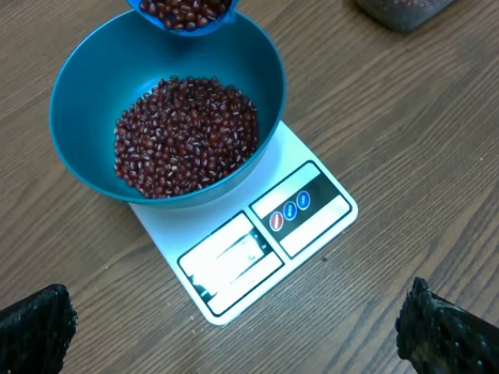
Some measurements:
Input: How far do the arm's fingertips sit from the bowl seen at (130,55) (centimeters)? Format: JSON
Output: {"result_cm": 26.1}
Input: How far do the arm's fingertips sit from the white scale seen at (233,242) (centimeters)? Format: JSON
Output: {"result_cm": 18.7}
